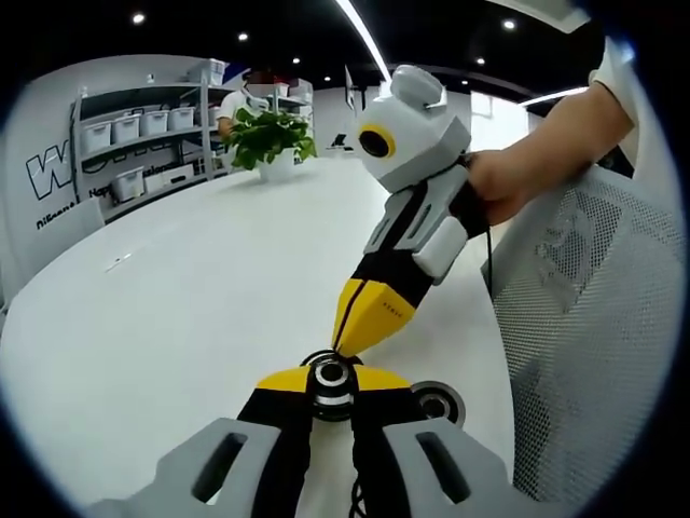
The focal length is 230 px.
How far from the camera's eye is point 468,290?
0.718 ft

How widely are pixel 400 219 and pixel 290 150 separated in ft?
2.501

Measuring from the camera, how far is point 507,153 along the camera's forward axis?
133 millimetres

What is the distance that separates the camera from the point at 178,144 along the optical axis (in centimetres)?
197.3

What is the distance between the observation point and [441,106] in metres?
0.118

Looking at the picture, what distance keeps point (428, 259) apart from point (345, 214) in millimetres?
341

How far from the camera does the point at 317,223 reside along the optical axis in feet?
1.285

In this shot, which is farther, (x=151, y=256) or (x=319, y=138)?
(x=319, y=138)

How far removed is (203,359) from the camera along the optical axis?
0.145 m

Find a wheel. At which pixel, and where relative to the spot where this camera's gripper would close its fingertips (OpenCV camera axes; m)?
(331, 394), offset (-0.009, 0.015, -0.001)

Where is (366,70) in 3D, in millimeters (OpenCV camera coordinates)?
(565, -4448, 3823)

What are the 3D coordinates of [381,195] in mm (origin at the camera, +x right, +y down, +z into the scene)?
(103, -178, 570)

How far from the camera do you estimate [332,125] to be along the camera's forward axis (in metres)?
4.859

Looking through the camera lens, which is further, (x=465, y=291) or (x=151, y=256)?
(x=151, y=256)

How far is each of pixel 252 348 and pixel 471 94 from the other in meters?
6.371

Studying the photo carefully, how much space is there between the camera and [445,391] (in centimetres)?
10.8

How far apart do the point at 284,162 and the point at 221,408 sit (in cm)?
82.2

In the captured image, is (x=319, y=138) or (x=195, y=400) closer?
(x=195, y=400)
